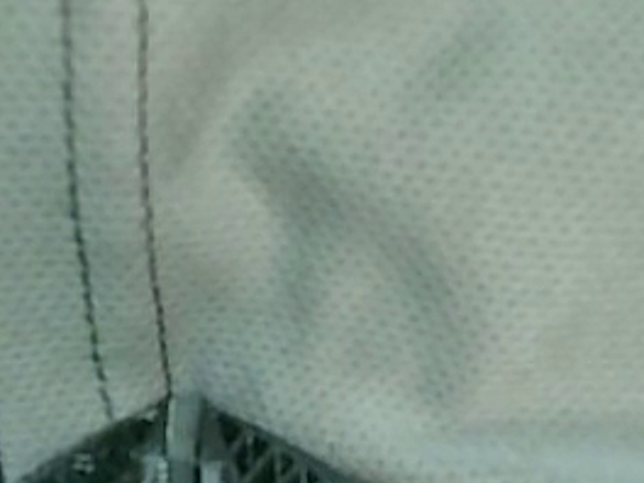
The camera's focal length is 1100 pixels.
The estimated depth of the spot at pixel (118, 164) from the camera is 138 millimetres.
The spot at pixel (569, 215) lies at a distance from the spot at pixel (120, 74) of about 61 millimetres.
The distance of the spot at pixel (181, 337) from the spot at pixel (123, 67) is about 36 millimetres.
The estimated depth of the spot at pixel (528, 447) from the camera is 149 millimetres.
